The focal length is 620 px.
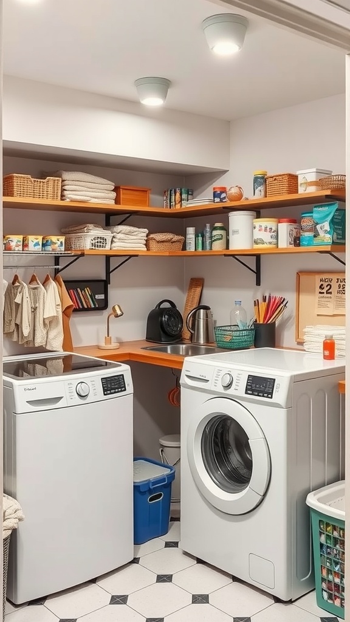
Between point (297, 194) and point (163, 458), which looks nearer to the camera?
point (297, 194)

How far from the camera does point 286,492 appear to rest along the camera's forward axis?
2.72 metres

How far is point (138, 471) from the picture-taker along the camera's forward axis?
11.5 ft

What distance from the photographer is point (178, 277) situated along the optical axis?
456 cm

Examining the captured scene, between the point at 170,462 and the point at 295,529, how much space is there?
4.26 feet

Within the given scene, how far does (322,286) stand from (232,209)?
72 centimetres

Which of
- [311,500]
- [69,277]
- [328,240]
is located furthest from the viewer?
[69,277]

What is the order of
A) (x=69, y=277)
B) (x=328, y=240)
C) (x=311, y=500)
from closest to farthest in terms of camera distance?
(x=311, y=500)
(x=328, y=240)
(x=69, y=277)

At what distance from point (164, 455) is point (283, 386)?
1.46 m

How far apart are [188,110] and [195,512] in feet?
7.70

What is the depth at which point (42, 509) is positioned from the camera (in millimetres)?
2736

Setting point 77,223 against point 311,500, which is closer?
point 311,500

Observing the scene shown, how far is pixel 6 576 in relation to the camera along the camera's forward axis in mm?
2682

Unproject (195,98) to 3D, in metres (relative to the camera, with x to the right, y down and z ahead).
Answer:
(0.12, -1.21, 3.52)

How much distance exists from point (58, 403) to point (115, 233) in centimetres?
136

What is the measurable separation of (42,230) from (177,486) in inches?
72.2

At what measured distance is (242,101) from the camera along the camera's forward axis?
3598mm

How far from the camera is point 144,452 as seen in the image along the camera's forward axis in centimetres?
431

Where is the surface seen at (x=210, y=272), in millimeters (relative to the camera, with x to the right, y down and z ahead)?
(251, -273, 4371)

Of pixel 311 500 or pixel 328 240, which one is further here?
pixel 328 240

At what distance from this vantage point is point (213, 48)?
2500 mm

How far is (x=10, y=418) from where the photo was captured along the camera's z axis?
2.71m

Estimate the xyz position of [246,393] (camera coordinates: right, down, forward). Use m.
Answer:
(0.33, 0.38, 2.87)
